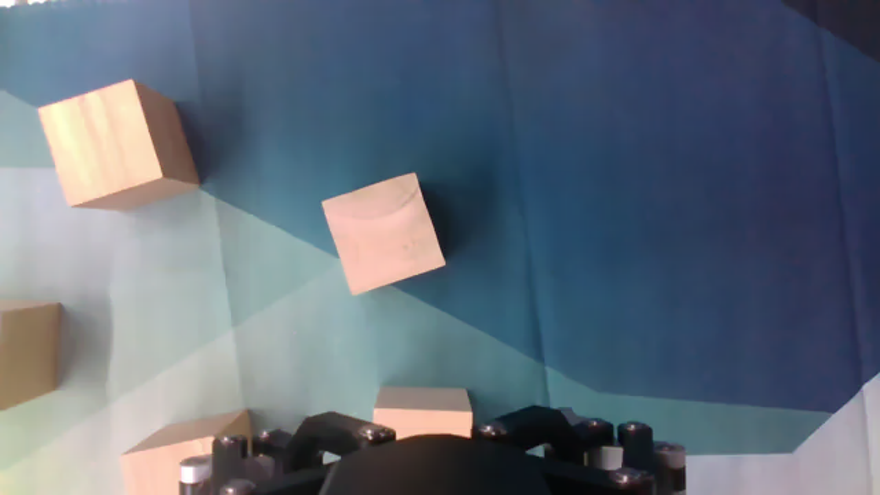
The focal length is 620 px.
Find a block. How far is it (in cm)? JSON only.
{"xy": [114, 129], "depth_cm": 36.4}
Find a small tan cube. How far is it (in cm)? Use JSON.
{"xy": [29, 316], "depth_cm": 39.1}
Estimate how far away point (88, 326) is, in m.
0.422
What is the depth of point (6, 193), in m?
0.421
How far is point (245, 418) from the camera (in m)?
0.418
